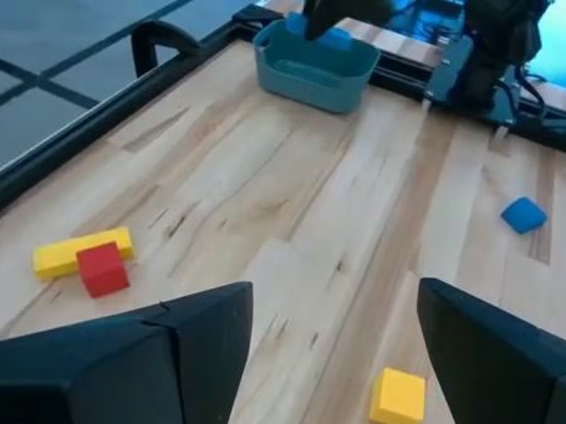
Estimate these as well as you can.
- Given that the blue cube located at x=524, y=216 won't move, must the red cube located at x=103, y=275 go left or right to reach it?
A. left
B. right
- B
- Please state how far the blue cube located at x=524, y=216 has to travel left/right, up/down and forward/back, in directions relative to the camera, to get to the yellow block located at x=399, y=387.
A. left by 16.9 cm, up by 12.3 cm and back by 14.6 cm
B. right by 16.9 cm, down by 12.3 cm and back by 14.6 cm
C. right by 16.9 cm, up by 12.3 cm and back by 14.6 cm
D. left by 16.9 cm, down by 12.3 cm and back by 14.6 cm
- D
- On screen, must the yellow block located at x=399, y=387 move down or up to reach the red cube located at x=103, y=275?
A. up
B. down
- A
